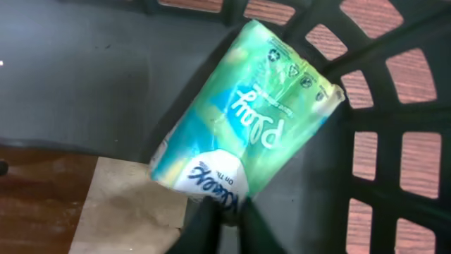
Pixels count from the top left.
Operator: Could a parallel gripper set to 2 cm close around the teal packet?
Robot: no
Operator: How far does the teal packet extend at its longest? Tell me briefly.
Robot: Best guess, 6.6 cm.
